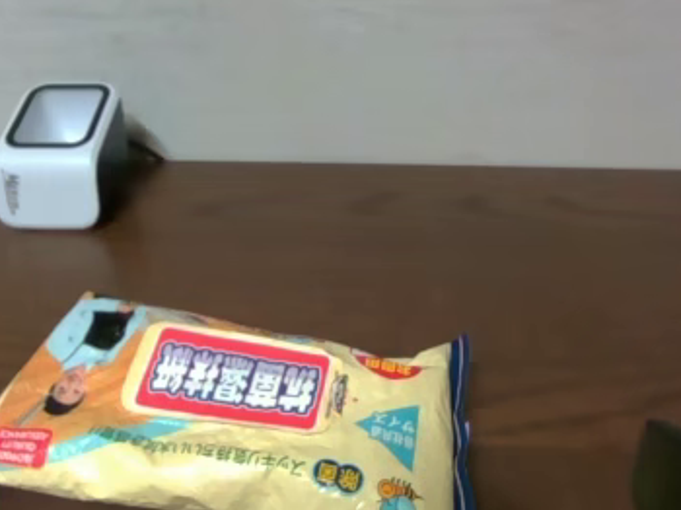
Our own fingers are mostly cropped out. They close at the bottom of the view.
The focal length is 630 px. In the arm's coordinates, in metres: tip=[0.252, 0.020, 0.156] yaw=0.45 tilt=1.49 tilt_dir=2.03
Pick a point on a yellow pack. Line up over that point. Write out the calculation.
Yellow pack: at (174, 409)
Spot straight below the gripper: below the image
Offset right in the image: about -0.056 m
Offset up in the image: about 0.138 m
Image right, in the arm's axes = (cos(yaw), sin(yaw)) = (cos(0.45), sin(0.45)) = (0.900, 0.435)
Image up, in the arm's axes = (-sin(yaw), cos(yaw)) = (-0.435, 0.900)
Move = offset right * image right + offset up * image up = -0.056 * (0.900, 0.435) + 0.138 * (-0.435, 0.900) = (-0.110, 0.100) m
Goal = tip + move = (0.252, 0.020) + (-0.110, 0.100) = (0.142, 0.120) m
Distance to move = sqrt((-0.110)^2 + 0.100^2) = 0.149 m
Lined up before moving (within 0.02 m)? 0.149 >= 0.02, so no
